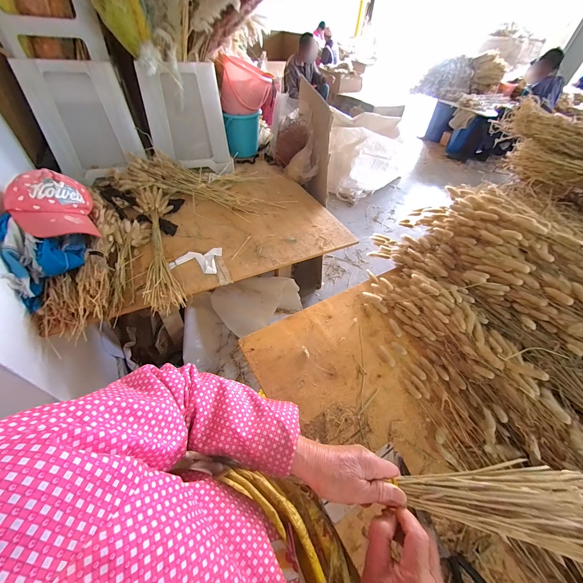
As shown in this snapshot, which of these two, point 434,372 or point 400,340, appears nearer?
point 434,372

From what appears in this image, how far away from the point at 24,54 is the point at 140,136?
30.9cm

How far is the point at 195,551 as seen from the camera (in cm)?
19.0

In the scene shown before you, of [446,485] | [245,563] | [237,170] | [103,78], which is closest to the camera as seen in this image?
[245,563]

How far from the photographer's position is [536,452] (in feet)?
1.380

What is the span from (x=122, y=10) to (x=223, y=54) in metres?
0.457

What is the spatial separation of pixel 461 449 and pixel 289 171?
1122mm

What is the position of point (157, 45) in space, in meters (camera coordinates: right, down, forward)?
(-0.422, -0.778, 0.804)

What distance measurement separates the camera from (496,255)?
1.890 ft

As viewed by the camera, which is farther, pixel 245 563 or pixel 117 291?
pixel 117 291

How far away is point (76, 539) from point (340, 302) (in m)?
0.613

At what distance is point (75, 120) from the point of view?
84.2 cm

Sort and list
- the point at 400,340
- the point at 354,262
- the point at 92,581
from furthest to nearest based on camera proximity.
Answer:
1. the point at 354,262
2. the point at 400,340
3. the point at 92,581

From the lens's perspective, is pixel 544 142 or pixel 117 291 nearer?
pixel 117 291

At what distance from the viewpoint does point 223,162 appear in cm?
112.0

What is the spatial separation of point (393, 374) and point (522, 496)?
28.7 cm

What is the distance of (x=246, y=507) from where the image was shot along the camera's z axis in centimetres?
28.5

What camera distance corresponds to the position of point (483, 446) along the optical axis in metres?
0.451

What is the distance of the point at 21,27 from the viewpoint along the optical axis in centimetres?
66.0

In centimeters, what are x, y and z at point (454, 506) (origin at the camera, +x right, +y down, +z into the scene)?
(18.2, 24.0, 28.4)

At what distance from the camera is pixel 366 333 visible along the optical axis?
623 mm

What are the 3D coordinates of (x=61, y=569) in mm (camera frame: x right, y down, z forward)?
(-122, 147, 135)

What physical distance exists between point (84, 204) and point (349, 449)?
80.6 cm
